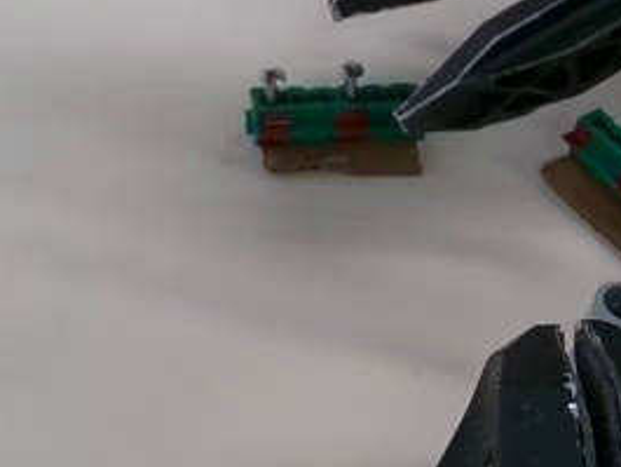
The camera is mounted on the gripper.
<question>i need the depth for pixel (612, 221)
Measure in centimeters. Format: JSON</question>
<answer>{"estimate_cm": 22.1}</answer>
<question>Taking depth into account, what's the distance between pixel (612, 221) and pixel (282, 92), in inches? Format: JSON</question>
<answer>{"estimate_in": 3.4}</answer>
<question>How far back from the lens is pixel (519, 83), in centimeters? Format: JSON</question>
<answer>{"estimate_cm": 20.7}</answer>
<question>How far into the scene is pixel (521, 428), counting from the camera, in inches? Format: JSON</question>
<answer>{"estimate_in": 2.7}</answer>
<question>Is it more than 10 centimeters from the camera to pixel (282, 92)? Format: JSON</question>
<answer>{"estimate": true}</answer>
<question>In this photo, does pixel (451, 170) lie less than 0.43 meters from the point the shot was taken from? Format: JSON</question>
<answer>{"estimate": true}</answer>
